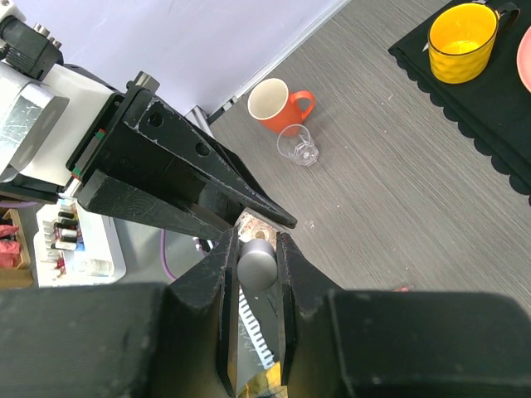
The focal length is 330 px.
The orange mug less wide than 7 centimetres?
Nope
